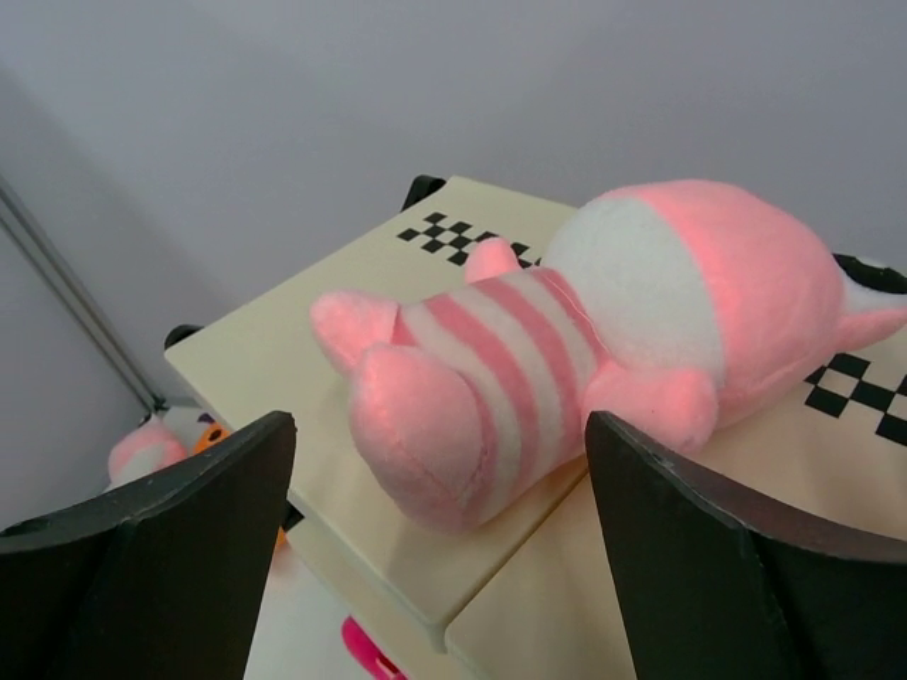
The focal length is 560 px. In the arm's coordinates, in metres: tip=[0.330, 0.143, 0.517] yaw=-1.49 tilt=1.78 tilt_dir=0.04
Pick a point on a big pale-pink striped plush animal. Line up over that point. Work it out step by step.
Big pale-pink striped plush animal: at (682, 301)
Spot straight below the gripper: (439, 419)
Gap right in the picture: about 0.071 m
Gap up in the picture: about 0.025 m
Picture right, in the arm's axes = (cos(yaw), sin(yaw)) = (cos(-1.49), sin(-1.49)) = (0.081, -0.997)
Picture up, in the arm's axes = (-sin(yaw), cos(yaw)) = (0.997, 0.081)
Move = gap right * picture right + gap up * picture up = 0.071 * (0.081, -0.997) + 0.025 * (0.997, 0.081) = (0.031, -0.069) m
Target = tip + move = (0.330, 0.143) + (0.031, -0.069) = (0.361, 0.074) m
Distance to move = sqrt(0.031^2 + (-0.069)^2) = 0.076 m
Already lined up (within 0.02 m)? 0.076 >= 0.02, so no
